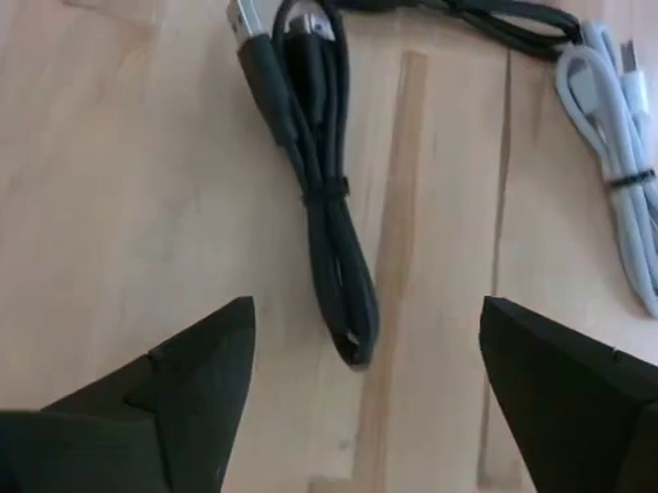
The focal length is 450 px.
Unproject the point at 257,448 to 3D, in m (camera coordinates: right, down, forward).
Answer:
(-0.023, 0.064, 0.141)

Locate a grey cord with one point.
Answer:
(640,206)

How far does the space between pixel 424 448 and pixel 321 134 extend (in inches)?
4.30

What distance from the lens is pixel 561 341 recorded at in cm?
8.1

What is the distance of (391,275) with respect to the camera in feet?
0.51

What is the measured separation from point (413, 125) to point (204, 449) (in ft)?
0.43

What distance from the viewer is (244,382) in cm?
9.5

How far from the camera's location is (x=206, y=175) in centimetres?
15.1

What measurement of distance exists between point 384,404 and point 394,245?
5.4 centimetres

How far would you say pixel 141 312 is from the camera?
141 mm

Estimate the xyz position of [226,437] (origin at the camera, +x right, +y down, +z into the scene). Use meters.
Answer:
(-0.019, 0.036, 0.084)

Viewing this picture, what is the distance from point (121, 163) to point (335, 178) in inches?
2.76

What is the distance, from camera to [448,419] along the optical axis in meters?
0.15

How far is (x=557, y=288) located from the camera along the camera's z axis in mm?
164

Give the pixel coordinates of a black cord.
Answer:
(331, 206)

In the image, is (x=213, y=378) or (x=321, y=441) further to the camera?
(x=321, y=441)

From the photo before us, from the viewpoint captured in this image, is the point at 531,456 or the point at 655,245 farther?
the point at 655,245

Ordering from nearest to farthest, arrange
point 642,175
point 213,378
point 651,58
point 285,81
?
1. point 213,378
2. point 285,81
3. point 642,175
4. point 651,58

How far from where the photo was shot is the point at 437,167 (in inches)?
6.51
